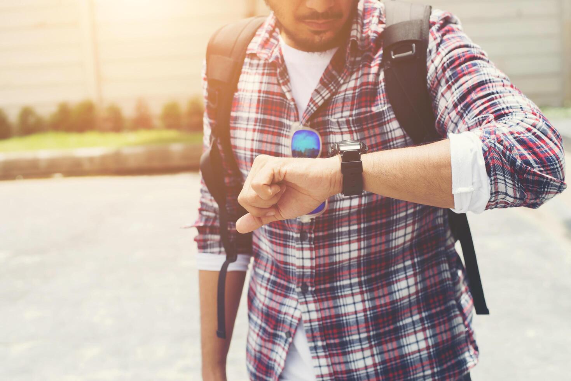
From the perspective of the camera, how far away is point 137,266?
4758 mm

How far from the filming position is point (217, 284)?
1.74 metres

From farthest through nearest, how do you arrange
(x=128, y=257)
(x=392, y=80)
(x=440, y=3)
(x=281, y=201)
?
(x=440, y=3), (x=128, y=257), (x=392, y=80), (x=281, y=201)

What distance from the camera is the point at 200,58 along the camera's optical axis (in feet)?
35.7

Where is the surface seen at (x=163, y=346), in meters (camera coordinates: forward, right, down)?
(3.58, -0.76, 0.98)

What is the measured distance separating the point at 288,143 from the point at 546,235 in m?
4.16

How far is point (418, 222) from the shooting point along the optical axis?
145 centimetres

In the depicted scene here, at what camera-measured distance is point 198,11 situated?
10.7 metres

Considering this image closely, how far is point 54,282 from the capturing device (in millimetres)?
4508

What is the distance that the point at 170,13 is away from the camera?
10664 mm

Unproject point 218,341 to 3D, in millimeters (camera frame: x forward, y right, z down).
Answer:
(1733, -203, 459)

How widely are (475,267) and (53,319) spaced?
3.32 m

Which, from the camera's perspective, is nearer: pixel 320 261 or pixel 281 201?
pixel 281 201

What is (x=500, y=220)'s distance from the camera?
5.44 metres

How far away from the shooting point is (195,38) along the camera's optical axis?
1077cm

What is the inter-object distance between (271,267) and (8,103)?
11040 millimetres

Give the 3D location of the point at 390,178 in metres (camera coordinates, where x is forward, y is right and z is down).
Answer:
(1.04, 0.19, -0.02)

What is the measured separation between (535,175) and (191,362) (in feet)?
9.28

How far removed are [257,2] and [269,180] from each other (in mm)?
10330

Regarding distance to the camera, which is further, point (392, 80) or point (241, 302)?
point (241, 302)

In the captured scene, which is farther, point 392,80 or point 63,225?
point 63,225

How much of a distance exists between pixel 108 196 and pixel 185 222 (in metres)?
1.71

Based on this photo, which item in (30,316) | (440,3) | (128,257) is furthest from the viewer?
(440,3)
